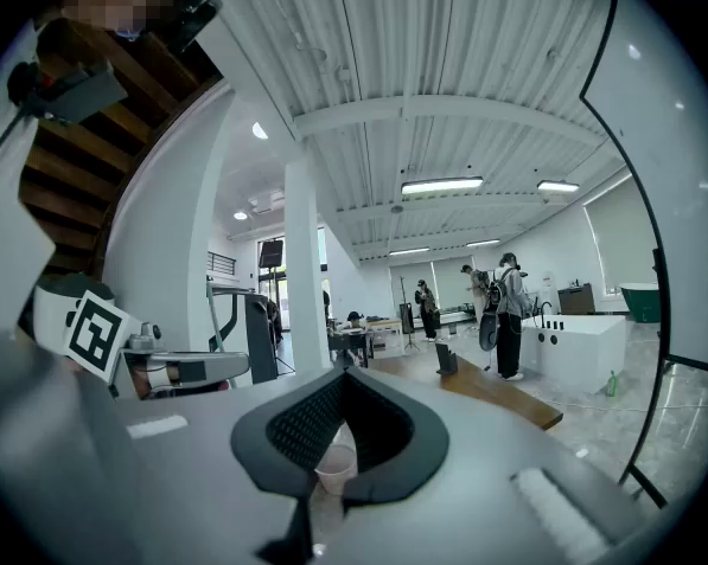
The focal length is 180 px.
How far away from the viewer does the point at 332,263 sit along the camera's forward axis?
187.06 inches

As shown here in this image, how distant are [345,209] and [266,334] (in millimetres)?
2646

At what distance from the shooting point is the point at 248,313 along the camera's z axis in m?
1.188

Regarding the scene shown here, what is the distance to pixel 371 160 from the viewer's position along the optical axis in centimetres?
204.0

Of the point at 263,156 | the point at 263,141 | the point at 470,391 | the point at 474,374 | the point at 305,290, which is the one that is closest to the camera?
the point at 470,391

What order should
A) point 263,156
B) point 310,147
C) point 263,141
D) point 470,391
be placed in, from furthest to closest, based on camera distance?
point 263,156, point 263,141, point 310,147, point 470,391

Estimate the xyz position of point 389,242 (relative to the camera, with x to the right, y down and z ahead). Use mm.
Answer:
(883, -997, 4312)

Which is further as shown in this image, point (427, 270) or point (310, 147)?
point (427, 270)

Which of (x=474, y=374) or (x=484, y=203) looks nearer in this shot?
(x=474, y=374)

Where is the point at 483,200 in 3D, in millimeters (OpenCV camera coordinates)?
(2400, -1501, 2728)

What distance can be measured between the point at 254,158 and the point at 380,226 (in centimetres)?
284.0

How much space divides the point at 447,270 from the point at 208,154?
5.208 meters

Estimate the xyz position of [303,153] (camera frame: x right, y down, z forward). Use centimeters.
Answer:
(-50.7, -130.8, 152.5)

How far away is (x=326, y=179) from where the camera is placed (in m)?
2.309

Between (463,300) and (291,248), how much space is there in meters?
4.671

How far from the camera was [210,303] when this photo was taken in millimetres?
651

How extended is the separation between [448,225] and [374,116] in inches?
142.43

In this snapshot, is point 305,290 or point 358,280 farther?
point 358,280

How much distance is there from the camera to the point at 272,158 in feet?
6.979

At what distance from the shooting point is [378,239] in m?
4.410

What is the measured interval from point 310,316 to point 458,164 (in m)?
2.743

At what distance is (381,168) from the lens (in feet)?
7.263

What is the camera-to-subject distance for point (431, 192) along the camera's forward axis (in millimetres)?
2774
